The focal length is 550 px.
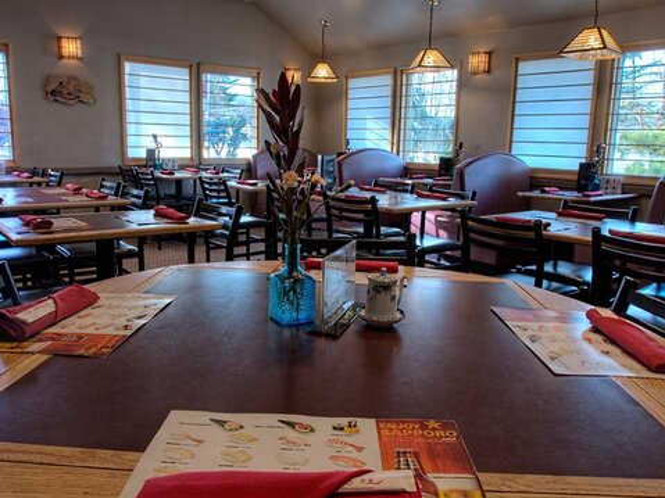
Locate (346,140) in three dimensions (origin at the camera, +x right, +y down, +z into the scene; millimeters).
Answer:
(216, -1687, 8490)

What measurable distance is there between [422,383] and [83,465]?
591mm

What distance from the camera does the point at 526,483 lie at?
29.1 inches

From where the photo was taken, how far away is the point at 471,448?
2.68ft

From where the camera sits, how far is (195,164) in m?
7.81

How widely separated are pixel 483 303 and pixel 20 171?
5.97 m

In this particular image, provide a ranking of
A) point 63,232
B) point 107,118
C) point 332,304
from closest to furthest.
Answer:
1. point 332,304
2. point 63,232
3. point 107,118

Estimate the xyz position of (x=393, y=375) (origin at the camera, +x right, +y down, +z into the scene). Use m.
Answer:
(0.12, 0.25, 1.07)

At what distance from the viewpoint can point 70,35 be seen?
21.1ft

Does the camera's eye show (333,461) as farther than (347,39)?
No

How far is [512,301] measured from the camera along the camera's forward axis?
5.24ft

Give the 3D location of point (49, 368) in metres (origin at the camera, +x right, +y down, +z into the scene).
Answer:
(-0.56, 0.23, 1.07)

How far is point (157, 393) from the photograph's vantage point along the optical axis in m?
0.97

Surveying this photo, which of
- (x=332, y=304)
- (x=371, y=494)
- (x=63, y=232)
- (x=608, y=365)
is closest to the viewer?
(x=371, y=494)

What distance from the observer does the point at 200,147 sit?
7.81 metres

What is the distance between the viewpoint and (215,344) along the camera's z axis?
3.94 feet

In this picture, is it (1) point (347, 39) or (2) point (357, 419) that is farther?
(1) point (347, 39)

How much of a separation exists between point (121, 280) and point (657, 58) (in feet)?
18.1

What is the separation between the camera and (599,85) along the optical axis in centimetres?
567

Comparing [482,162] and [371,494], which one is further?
[482,162]

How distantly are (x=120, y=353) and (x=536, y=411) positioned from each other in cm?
83

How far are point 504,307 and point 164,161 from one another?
20.7ft

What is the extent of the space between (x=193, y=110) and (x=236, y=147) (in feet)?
2.78
